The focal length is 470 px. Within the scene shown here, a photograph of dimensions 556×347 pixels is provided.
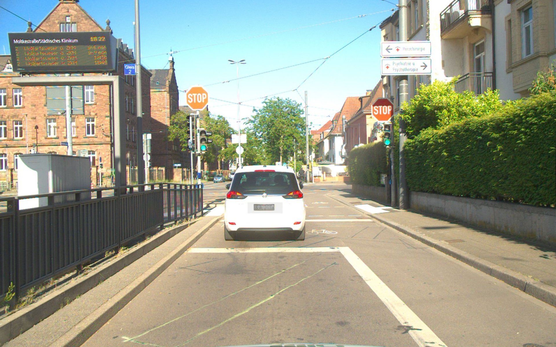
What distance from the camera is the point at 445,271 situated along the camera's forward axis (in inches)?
287

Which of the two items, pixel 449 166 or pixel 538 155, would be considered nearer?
pixel 538 155

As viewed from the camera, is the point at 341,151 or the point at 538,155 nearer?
the point at 538,155

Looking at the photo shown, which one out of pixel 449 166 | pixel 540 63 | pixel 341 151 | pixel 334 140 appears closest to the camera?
pixel 449 166

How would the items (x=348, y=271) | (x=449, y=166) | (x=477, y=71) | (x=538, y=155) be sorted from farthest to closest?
(x=477, y=71)
(x=449, y=166)
(x=538, y=155)
(x=348, y=271)

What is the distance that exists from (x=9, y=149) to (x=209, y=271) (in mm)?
60514

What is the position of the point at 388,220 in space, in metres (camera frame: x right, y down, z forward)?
(3.11, 1.39, 13.76)

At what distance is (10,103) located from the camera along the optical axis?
57.9 meters

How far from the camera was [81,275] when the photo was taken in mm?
5606

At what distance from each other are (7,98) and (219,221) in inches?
2287

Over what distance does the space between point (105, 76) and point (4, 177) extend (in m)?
59.2

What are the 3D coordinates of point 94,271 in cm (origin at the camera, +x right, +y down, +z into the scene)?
(-238, 121, 593)

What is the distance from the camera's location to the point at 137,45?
29.0 ft

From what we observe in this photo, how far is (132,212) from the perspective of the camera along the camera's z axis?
305 inches

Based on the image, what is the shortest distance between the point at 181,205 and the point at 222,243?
8.15ft

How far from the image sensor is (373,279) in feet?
22.1

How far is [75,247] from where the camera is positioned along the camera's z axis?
5.48 m

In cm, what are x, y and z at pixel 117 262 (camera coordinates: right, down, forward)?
(-230, 122, 652)

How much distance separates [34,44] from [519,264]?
27.1 ft

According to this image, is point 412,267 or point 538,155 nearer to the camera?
point 412,267

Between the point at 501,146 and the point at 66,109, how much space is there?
25.2 m

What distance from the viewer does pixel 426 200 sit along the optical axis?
15072 millimetres

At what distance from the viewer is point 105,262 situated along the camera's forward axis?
640 centimetres
